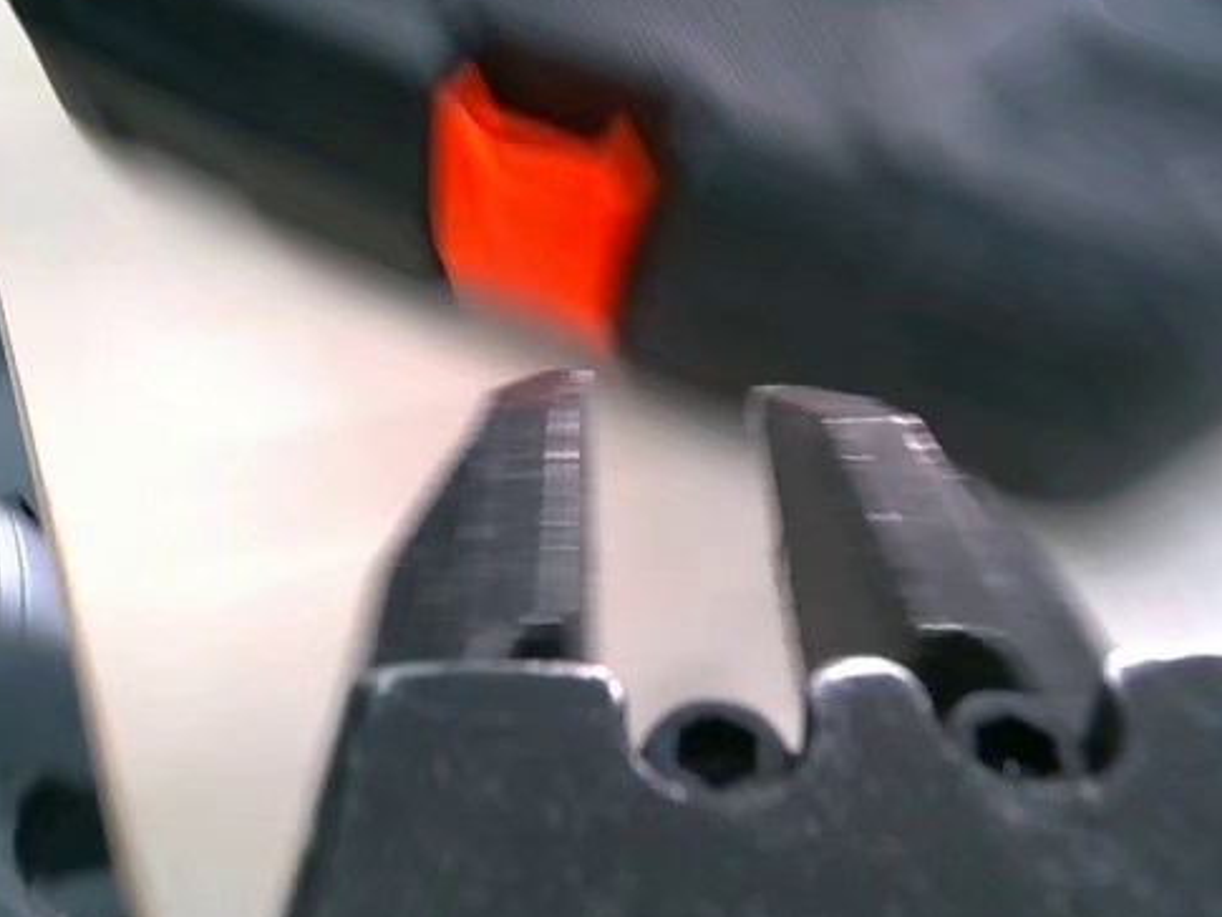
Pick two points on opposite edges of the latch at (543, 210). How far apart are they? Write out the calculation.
Physical size: about 3.4 cm
Edge pixels: (428, 172), (638, 243)
Size in the image = sqrt((638 - 428)^2 + (243 - 172)^2) = 222 px
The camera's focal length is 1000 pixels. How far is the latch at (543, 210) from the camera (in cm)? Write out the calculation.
Distance from the camera = focal length * physical size / size in the image = 1000 * 3.4 / 222 = 15.3 cm
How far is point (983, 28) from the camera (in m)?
0.14
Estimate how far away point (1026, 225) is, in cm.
12.1
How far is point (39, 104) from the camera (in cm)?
20.1
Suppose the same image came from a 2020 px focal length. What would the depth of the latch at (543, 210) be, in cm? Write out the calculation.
Distance from the camera = focal length * physical size / size in the image = 2020 * 3.4 / 222 = 30.9 cm
